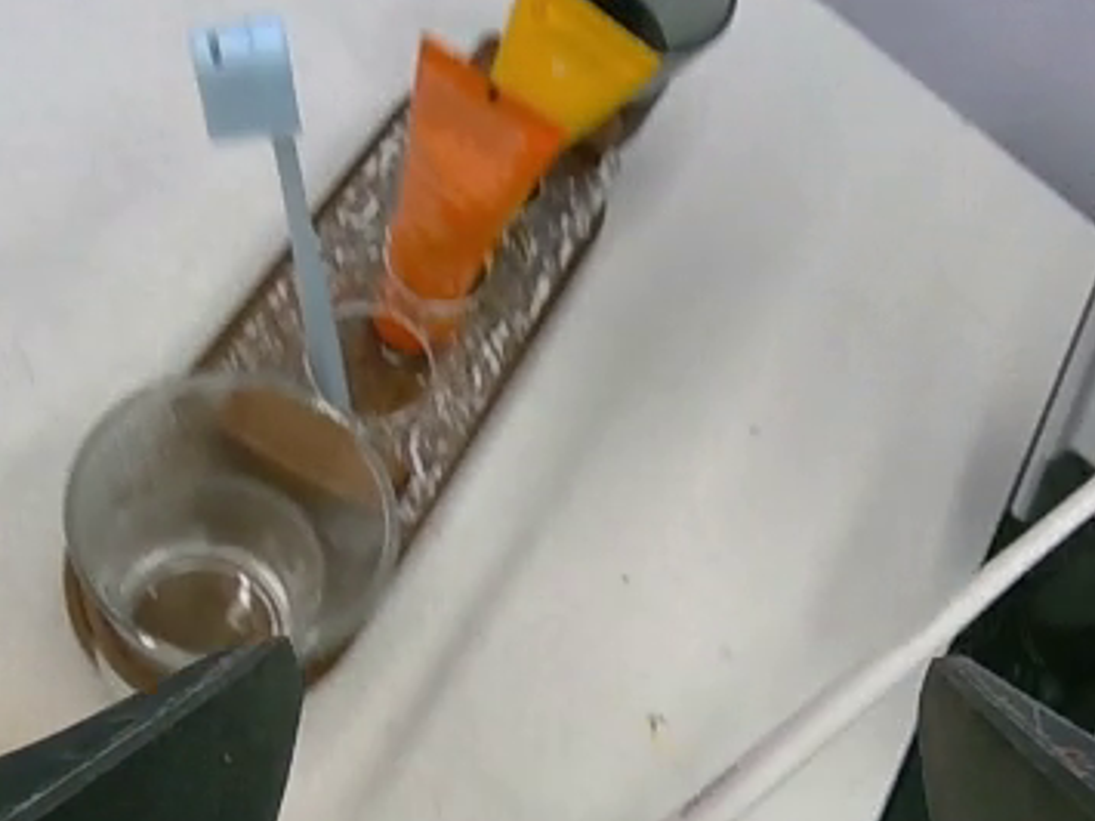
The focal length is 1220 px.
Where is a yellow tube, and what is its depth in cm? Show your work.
Location: (572, 60)
Opposite edges: (510, 18), (624, 103)
Apparent span = √((624 − 510)² + (103 − 18)²) = 142 px
Real span ≈ 4.1 cm
Depth = focal length × real span ÷ apparent span = 1220 × 4.1 ÷ 142 = 35.2 cm
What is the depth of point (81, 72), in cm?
48.3
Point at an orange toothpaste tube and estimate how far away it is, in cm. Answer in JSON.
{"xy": [482, 149], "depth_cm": 34.2}
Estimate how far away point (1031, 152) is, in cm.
73.5
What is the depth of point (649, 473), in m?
0.528
